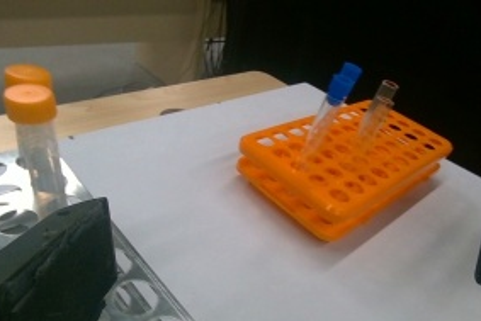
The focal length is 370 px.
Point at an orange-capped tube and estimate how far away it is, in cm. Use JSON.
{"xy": [29, 102], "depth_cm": 16.5}
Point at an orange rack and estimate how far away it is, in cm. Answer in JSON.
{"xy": [332, 192], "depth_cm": 30.8}
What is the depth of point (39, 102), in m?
0.168
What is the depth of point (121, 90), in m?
1.890
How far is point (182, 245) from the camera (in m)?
0.289
